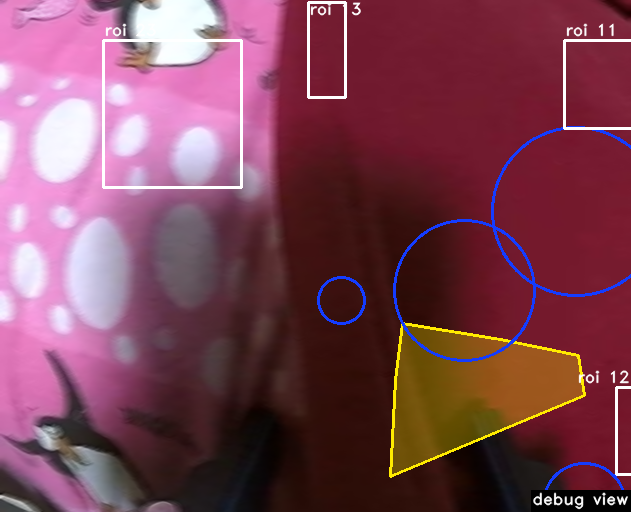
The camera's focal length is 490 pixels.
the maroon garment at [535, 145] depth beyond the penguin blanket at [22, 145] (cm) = 3.3
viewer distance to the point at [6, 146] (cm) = 10.9
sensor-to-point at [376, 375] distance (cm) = 10.0
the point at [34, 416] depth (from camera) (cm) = 11.2
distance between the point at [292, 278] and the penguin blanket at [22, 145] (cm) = 8.2
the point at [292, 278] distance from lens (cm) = 11.0
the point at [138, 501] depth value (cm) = 12.1
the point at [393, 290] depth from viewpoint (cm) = 11.6
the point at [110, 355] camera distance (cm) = 10.9
